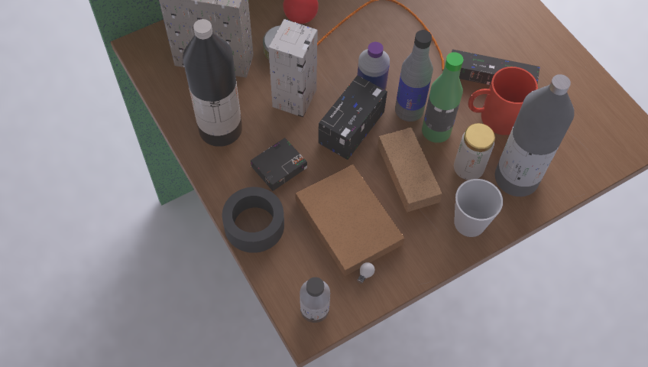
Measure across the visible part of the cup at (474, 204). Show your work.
True span ~ 10.7 cm
Edge pixels: (455, 227), (492, 184)
Apparent span = sqrt((492 - 455)**2 + (227 - 184)**2) = 57 px
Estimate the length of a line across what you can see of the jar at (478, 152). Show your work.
True span ~ 5.8 cm
Edge pixels: (459, 146), (489, 156)
Apparent span = sqrt((489 - 459)**2 + (156 - 146)**2) = 32 px
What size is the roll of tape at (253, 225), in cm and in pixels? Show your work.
True span ~ 12.2 cm
Edge pixels: (249, 187), (257, 251)
Apparent span = sqrt((257 - 249)**2 + (251 - 187)**2) = 64 px
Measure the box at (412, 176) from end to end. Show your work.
True span ~ 16.2 cm
Edge pixels: (393, 132), (425, 206)
Apparent span = sqrt((425 - 393)**2 + (206 - 132)**2) = 81 px
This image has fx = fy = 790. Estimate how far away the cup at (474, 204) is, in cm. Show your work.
Distance from the camera = focal length * true span / apparent span = 790 * 10.7 / 57 = 148.3 cm
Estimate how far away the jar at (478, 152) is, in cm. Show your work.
Distance from the camera = focal length * true span / apparent span = 790 * 5.8 / 32 = 143.2 cm
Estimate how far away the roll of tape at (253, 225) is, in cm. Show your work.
Distance from the camera = focal length * true span / apparent span = 790 * 12.2 / 64 = 150.6 cm
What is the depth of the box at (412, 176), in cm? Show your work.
Distance from the camera = focal length * true span / apparent span = 790 * 16.2 / 81 = 158.0 cm
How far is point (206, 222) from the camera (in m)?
2.353
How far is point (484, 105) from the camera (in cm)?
159.0
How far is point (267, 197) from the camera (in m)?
1.469
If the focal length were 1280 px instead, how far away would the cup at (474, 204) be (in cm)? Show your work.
Distance from the camera = focal length * true span / apparent span = 1280 * 10.7 / 57 = 240.3 cm
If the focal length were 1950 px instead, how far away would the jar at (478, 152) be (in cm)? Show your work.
Distance from the camera = focal length * true span / apparent span = 1950 * 5.8 / 32 = 353.4 cm
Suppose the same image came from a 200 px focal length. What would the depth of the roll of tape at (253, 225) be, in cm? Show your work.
Distance from the camera = focal length * true span / apparent span = 200 * 12.2 / 64 = 38.1 cm
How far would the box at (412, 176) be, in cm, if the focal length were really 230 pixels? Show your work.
Distance from the camera = focal length * true span / apparent span = 230 * 16.2 / 81 = 46.0 cm
